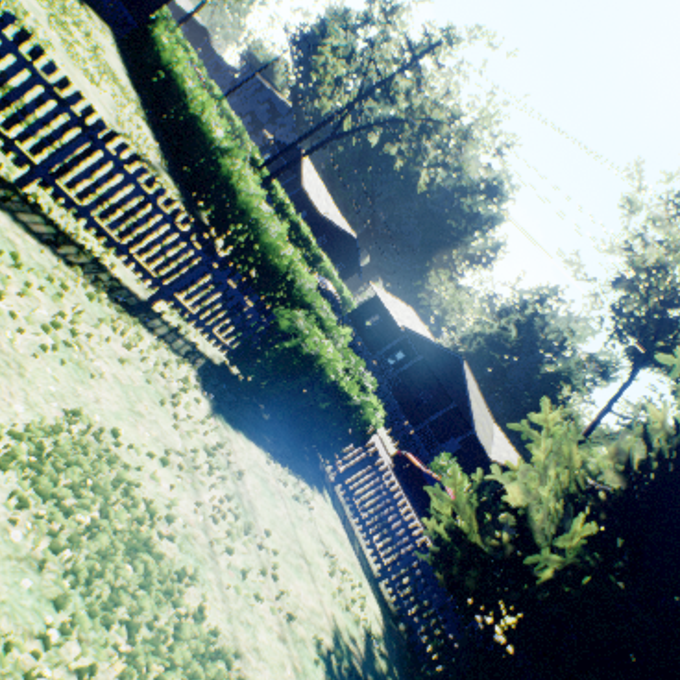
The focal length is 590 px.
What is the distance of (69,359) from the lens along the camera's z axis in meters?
6.14

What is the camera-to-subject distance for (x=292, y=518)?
9407 mm

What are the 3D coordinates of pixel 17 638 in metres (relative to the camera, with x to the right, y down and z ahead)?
(-1.94, 1.81, 3.48)

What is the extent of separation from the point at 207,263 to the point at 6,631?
6.74 meters

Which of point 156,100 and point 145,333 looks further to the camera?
point 156,100

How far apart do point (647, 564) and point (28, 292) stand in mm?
8898

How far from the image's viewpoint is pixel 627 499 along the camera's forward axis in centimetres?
944

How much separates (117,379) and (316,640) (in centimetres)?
407

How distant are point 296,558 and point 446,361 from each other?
3515cm

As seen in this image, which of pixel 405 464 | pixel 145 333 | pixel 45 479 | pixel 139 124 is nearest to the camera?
pixel 45 479

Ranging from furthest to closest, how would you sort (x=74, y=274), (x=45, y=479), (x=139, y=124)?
1. (x=139, y=124)
2. (x=74, y=274)
3. (x=45, y=479)

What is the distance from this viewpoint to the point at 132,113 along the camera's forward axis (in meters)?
19.7

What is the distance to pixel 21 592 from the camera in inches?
147

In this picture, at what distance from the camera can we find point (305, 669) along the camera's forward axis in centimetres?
651

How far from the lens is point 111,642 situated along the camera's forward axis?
4131mm

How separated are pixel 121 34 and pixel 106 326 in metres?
27.5

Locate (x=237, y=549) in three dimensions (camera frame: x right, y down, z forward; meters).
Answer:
(-1.21, 2.52, 6.89)

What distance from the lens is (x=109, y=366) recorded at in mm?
6915

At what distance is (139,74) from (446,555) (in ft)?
81.5

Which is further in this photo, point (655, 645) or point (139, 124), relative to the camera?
point (139, 124)

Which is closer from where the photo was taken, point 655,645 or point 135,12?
point 655,645

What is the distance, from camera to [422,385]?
4824 centimetres

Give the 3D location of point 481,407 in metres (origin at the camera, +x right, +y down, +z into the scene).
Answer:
(10.71, 5.27, 43.91)
